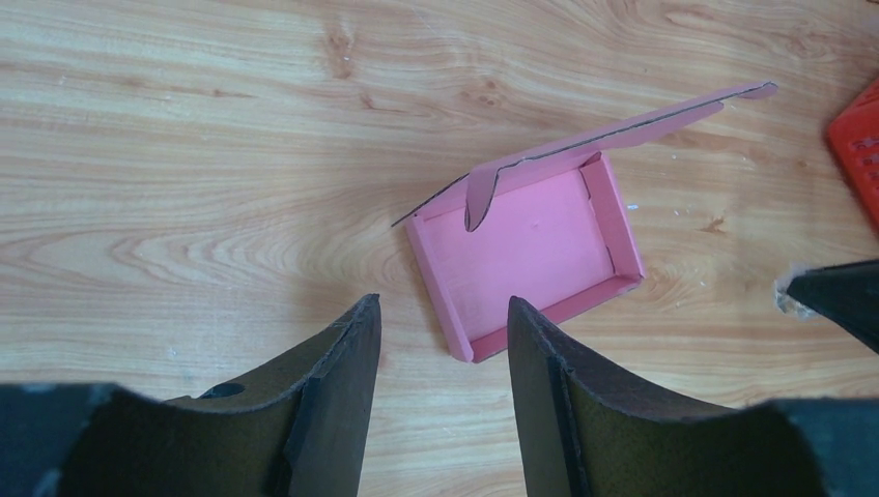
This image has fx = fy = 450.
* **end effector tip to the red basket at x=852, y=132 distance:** 38.6 centimetres
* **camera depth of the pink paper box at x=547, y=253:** 27.9 centimetres
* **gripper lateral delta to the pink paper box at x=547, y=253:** Right: 6.3 centimetres
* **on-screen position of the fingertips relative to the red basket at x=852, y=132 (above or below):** Below
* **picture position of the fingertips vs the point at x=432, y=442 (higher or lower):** Higher
